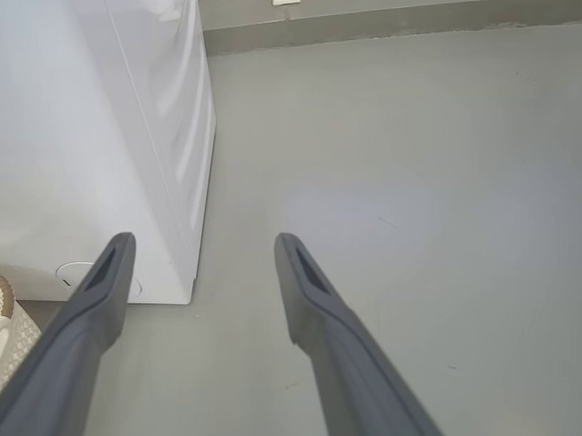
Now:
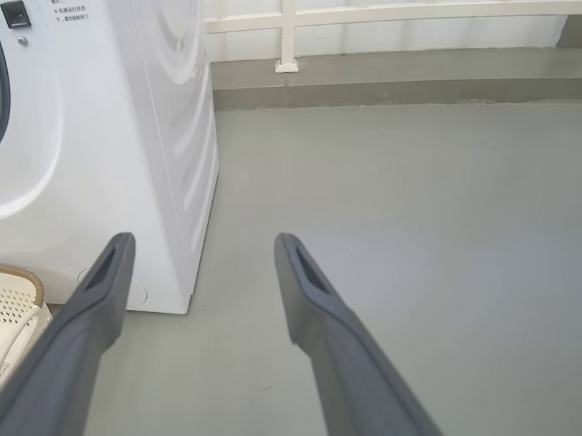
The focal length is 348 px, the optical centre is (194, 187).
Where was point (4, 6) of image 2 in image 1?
out of view
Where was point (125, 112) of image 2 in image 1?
[75, 52]
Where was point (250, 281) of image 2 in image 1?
[262, 256]
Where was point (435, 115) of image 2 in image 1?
[460, 44]
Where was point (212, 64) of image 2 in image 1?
[199, 1]
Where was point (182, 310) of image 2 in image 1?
[184, 300]
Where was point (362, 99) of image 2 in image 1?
[374, 30]
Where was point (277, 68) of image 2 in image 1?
[274, 0]
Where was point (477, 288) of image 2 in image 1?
[532, 247]
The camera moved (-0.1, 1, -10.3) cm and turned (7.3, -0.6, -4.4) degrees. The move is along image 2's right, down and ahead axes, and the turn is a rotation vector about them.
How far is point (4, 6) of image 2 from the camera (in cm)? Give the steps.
In image 1: out of view, so can't triangulate
Depth ≈ 30.3 cm
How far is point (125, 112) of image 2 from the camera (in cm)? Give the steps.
In image 1: (75, 52)
Lens distortion: small
With the camera's turn undone = (75, 52) rotated by (-7.3, 0.6, 4.4) degrees = (92, 93)
Shift in x = 92 - 125 = -33 px
Pixels from centre = 92 - 194 = -102 px
Depth = (focal length * move right - pixels from centre * move ahead) / shift = (348 * (-0.1) - (-102) * (-10.3)) / (-33) = (-34.8 - 1050.6) / (-33) = -1085.4 / (-33) = 32.9 cm
